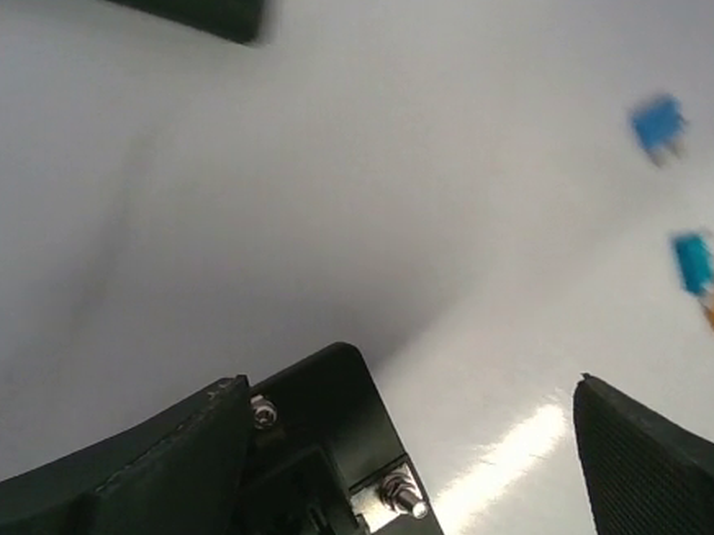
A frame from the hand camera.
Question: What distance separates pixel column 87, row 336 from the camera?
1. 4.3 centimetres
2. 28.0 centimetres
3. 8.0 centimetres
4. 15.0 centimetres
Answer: 4

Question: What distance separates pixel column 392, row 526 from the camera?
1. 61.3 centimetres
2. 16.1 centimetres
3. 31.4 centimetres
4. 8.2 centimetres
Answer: 2

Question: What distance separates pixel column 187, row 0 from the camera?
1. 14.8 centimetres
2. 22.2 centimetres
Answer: 1

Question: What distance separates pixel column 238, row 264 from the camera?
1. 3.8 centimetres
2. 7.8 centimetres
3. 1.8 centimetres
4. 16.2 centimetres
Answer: 4

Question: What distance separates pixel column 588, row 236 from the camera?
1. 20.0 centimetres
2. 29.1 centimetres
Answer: 1

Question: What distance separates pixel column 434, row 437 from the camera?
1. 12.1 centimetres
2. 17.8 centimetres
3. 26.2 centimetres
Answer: 2

